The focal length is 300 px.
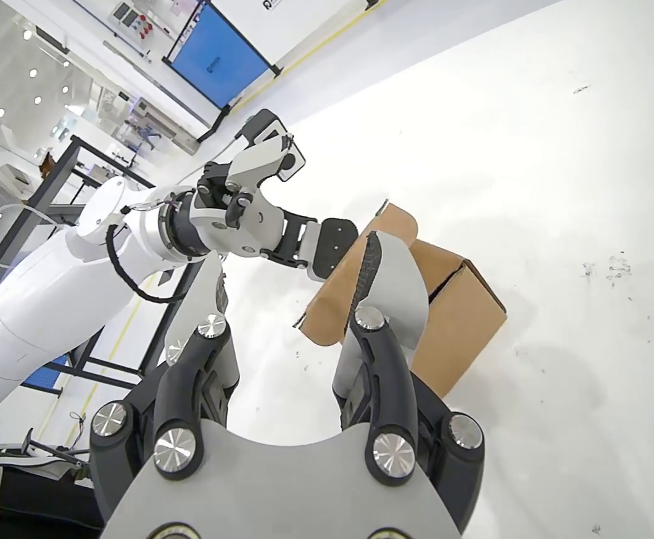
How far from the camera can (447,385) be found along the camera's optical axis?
0.655 ft

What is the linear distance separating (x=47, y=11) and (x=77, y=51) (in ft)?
1.589

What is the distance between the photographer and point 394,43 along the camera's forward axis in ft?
6.357

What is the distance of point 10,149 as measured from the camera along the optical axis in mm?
3565

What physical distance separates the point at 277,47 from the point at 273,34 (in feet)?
0.440

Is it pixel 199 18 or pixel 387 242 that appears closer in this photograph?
pixel 387 242

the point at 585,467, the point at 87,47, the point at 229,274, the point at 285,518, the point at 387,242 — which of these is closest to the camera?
the point at 285,518

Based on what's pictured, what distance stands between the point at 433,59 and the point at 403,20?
2213mm

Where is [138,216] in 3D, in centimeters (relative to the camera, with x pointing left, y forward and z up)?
(17.1, 24.9, 4.5)

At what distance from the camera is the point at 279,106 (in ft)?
8.856

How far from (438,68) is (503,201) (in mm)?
251

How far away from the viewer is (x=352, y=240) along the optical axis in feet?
0.825

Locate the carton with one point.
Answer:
[459,315]

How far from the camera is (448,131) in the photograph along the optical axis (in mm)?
325

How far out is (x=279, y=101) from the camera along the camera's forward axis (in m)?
2.787

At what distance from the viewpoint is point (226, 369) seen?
0.086 m

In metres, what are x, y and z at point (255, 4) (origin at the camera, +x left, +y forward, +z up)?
(0.697, 2.635, 2.578)

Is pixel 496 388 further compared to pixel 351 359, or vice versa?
pixel 496 388
